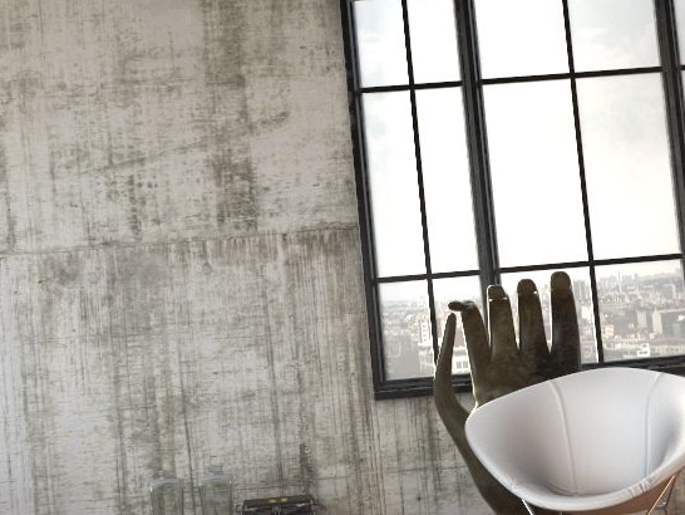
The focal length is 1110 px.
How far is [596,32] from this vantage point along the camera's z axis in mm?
6221

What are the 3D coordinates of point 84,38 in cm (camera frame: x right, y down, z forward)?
(-137, -116, 588)

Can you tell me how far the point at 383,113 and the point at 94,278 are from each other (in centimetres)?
178

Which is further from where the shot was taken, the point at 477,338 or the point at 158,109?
the point at 158,109

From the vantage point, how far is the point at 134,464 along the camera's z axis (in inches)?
224

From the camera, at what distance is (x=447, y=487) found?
5804mm

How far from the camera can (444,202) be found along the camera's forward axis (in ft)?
19.9

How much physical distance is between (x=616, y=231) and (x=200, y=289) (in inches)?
89.8

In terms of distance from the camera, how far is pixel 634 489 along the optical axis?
159 inches

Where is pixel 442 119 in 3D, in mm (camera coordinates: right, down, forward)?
(542, -747, 6103)

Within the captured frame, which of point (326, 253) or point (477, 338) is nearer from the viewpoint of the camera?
point (477, 338)

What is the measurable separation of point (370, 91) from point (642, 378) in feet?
7.48

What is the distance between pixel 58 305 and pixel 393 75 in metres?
2.18

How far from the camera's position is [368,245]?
597 centimetres

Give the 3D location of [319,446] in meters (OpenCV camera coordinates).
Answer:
(-0.12, 0.98, 5.77)

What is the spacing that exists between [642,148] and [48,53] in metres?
3.25

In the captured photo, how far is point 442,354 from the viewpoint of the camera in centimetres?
525

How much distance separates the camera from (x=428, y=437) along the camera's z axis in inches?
229

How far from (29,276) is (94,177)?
0.62 metres

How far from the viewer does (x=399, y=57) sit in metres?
6.12

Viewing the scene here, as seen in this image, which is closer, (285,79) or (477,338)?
(477,338)
